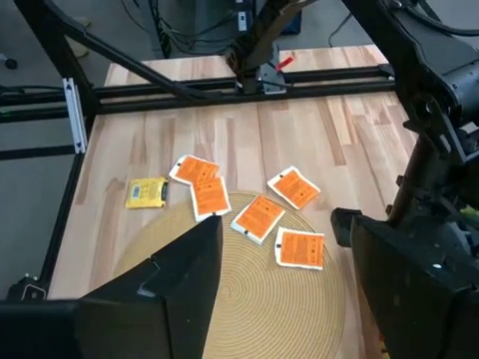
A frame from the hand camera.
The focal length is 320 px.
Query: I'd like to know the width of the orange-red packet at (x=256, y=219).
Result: approx. 63 mm
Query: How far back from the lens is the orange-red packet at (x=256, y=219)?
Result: approx. 580 mm
